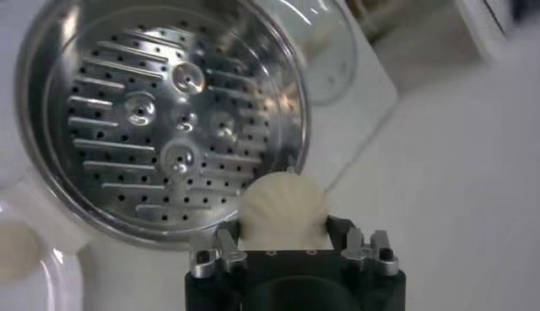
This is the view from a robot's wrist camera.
**Seen from the camera, which is farther off, pixel (305,57) or the empty perforated tray at pixel (151,127)? Return JSON.**
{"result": "pixel (305,57)"}

**What's the depth to pixel (495,247) in m? Return JSON.**
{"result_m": 0.320}

**distance camera pixel (305,40)
Give it in m. Return JSON.**
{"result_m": 0.587}

**depth of pixel (305,109)
Give it in m. Return JSON.**
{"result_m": 0.358}

**What depth would a depth sensor at the camera report for pixel (209,97) in m? Return JSON.**
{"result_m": 0.372}

**depth of pixel (272,85)
Give it in m. Return JSON.**
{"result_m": 0.400}

**Now find how far pixel (495,247) is from the empty perforated tray at pixel (151,127). Give it in m. Return JSON.**
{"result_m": 0.432}

**Say the depth of pixel (121,82). Give it in m. Return JSON.**
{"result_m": 0.327}

